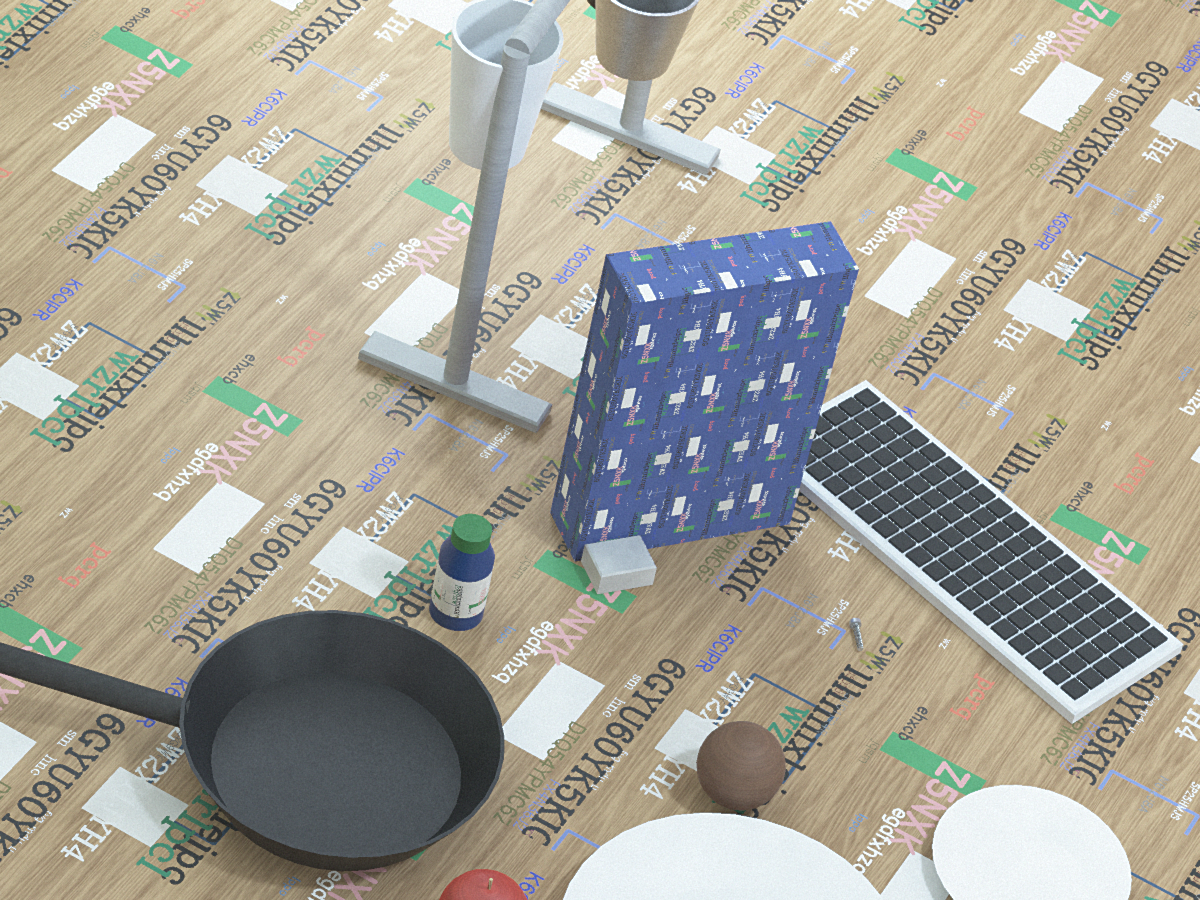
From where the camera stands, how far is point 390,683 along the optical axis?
3.26 m

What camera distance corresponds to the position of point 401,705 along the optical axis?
325.1 cm

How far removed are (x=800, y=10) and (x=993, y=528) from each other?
26.27 inches

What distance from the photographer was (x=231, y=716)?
321.7cm

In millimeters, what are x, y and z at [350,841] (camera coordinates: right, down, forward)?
(-182, 285, 3150)

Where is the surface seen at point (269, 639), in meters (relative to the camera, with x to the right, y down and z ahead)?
(-0.248, 0.142, 3.238)

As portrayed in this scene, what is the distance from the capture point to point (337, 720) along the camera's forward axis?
10.599 ft

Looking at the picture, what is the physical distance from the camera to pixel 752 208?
3725mm

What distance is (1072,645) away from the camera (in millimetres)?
3390

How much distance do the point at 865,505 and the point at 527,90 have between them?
45.0 centimetres

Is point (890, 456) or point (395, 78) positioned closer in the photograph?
point (890, 456)

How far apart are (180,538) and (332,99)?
0.55 metres

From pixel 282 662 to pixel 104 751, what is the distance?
15.6cm

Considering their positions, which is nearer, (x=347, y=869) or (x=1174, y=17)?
(x=347, y=869)

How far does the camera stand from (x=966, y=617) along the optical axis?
339.7cm

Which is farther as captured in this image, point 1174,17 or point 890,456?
point 1174,17

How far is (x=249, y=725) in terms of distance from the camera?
10.543ft
